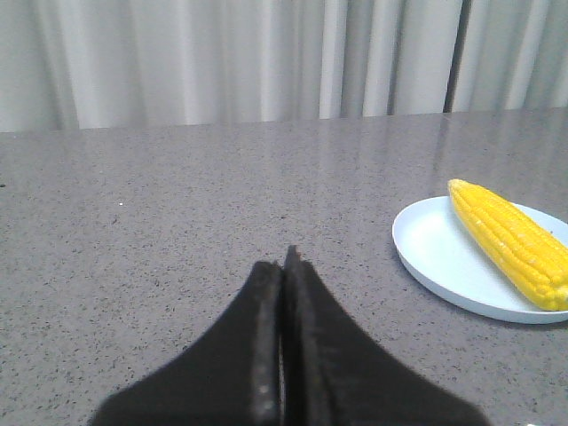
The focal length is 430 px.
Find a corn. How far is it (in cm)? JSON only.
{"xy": [524, 248], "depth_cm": 35.9}
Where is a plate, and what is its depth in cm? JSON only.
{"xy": [438, 252], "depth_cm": 41.6}
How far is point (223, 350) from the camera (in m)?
0.074
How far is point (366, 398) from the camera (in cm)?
6.2
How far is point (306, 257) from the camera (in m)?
0.411
